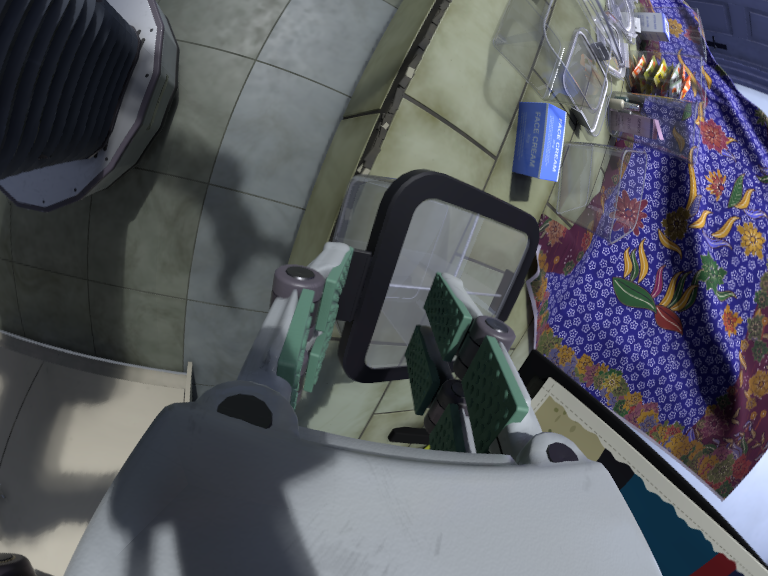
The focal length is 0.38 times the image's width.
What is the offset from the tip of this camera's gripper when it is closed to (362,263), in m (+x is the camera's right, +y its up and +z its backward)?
(-0.010, 0.028, -0.020)

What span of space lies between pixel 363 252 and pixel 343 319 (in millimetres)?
40

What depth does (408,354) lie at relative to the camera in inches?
5.85

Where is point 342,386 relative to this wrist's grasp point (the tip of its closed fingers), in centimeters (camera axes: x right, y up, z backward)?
(-4.9, -10.4, -20.6)

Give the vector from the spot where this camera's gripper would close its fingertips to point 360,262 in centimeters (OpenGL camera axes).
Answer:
(-1.1, 2.8, -1.9)

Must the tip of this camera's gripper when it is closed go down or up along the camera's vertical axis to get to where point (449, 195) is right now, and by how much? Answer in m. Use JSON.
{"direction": "up", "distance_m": 0.066}

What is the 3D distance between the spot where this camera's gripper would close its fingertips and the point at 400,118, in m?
0.184

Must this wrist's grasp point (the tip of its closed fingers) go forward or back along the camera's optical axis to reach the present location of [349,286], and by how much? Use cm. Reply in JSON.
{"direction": "forward", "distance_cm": 2.3}

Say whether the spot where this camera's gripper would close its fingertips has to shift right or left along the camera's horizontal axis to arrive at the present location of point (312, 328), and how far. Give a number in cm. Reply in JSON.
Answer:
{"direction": "left", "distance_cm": 2.2}

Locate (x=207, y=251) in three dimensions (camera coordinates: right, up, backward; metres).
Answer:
(-0.566, 0.117, -0.807)

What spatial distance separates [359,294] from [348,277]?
0.47 inches

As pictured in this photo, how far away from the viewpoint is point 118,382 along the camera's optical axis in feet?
2.142

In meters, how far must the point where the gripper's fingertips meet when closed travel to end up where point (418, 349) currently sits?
0.023

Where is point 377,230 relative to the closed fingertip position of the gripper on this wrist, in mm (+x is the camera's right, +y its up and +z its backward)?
(-2, 45, -18)

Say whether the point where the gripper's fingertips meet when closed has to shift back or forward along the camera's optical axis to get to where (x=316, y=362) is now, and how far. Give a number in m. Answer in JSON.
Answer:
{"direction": "back", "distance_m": 0.026}

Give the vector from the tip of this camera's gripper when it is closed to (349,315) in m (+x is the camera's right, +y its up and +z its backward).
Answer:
(-0.018, 0.000, -0.031)

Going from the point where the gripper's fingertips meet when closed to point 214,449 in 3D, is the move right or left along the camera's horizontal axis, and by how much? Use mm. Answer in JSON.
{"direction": "left", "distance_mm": 19}

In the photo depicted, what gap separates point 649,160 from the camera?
1.268 ft

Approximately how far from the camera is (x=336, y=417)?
35.8cm
